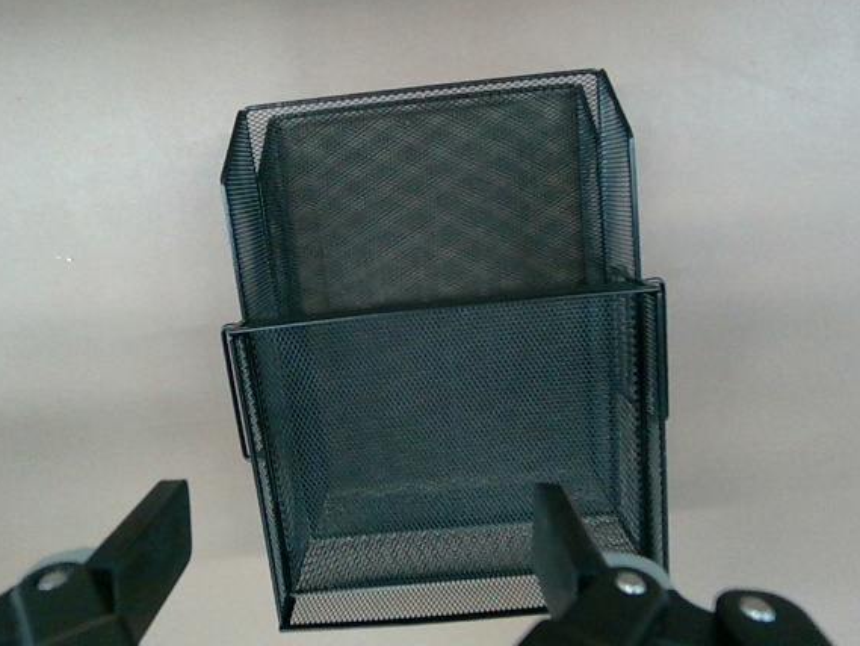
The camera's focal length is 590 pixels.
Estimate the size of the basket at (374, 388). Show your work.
Actual size ≈ 36.3 cm
Edge pixels: (419, 89), (476, 616)
Size in the image = √((476 - 419)² + (616 - 89)²) = 530 px
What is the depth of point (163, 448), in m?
0.513
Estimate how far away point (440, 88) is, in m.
0.417
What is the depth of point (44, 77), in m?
0.461
